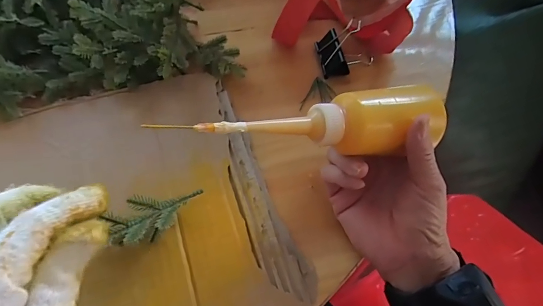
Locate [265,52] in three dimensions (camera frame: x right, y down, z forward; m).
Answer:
(-0.007, -0.112, 0.394)

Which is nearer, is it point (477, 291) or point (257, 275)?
point (477, 291)

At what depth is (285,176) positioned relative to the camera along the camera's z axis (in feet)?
1.065

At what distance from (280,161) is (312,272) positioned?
0.104 meters

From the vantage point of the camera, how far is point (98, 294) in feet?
0.876

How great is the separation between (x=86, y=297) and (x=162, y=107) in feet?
0.581

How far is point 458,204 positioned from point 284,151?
1.382 feet

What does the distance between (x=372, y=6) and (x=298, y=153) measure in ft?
0.688

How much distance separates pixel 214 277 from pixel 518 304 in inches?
20.74

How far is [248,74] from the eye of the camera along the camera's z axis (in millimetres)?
380

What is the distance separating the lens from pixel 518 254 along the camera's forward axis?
56.3 centimetres

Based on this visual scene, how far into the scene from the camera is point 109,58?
1.128ft

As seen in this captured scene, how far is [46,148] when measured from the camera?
0.323 meters

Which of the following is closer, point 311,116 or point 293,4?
point 311,116

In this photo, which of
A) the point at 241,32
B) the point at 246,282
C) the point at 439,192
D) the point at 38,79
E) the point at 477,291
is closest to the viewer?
the point at 477,291

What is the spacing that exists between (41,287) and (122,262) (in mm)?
89

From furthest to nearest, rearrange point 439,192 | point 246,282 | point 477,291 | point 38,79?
point 38,79 > point 246,282 > point 439,192 > point 477,291

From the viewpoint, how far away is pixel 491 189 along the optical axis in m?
1.078

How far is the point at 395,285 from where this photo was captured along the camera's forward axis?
0.271m

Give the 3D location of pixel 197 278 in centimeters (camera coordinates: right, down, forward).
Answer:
(-5.7, 9.7, 27.6)

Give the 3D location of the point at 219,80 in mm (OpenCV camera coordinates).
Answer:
(-54, -76, 369)

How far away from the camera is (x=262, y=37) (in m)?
0.409

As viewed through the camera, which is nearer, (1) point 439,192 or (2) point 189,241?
(1) point 439,192
